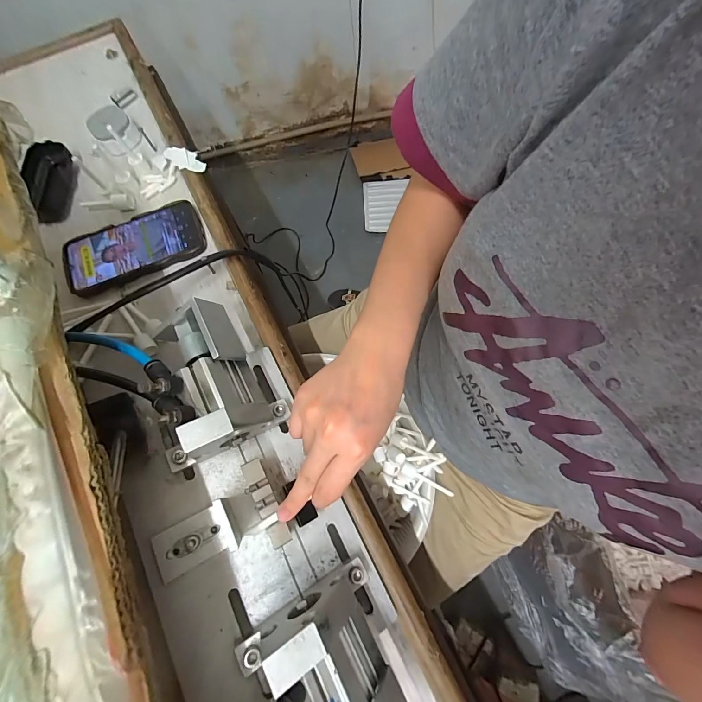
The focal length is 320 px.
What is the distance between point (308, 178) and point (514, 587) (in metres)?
1.475

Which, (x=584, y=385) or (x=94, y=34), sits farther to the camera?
(x=94, y=34)

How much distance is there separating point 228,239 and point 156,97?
0.285 m

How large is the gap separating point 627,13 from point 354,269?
1099 mm

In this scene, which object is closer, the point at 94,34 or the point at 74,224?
the point at 74,224

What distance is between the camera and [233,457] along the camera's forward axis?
0.293 meters

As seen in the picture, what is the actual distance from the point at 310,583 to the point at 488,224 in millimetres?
305

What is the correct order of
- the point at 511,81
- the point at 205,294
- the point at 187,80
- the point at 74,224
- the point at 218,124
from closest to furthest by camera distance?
the point at 511,81, the point at 205,294, the point at 74,224, the point at 187,80, the point at 218,124

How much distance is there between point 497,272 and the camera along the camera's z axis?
0.625ft

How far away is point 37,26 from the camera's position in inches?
36.59

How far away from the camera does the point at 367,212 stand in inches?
49.82

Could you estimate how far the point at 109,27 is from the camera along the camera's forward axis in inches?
20.37

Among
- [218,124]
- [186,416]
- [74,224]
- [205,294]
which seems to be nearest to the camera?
[186,416]

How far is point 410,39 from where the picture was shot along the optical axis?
3.611 feet

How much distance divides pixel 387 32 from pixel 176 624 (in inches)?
60.35

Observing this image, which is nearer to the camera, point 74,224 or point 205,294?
point 205,294

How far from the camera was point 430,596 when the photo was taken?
1.554 ft

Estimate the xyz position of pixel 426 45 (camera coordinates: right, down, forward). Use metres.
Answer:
(0.274, -1.103, 1.147)

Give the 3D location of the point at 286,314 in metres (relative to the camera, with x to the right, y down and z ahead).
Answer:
(-0.216, -0.123, 1.069)

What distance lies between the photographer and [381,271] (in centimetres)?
27.5

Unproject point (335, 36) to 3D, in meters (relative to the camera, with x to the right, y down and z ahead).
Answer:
(-0.052, -1.019, 1.028)

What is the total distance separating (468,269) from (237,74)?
1.313 meters

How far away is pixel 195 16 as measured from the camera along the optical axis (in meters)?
0.919
